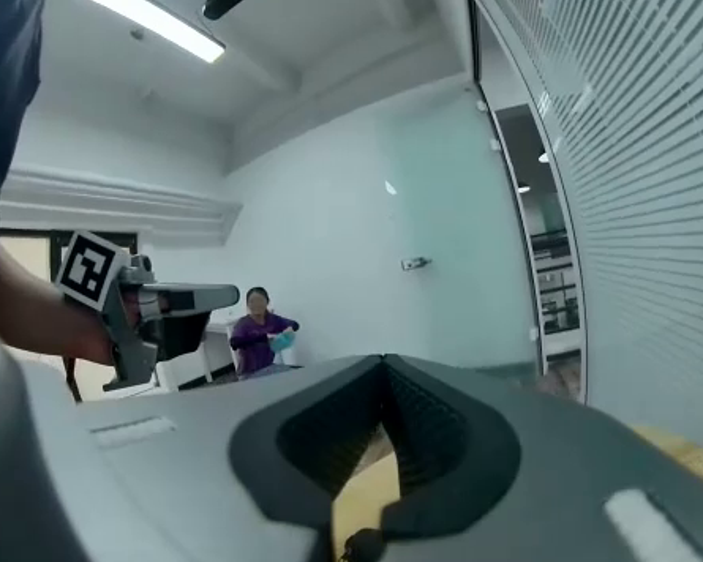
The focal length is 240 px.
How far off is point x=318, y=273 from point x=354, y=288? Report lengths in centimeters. 41.8 centimeters
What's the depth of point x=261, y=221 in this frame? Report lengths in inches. 104.9 inches
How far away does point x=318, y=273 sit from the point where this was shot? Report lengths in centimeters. 236.6 centimeters
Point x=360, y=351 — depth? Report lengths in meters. 2.279 meters
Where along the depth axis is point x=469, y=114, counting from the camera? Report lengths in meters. 1.417 meters
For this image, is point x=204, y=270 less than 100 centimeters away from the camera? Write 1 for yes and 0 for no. 0
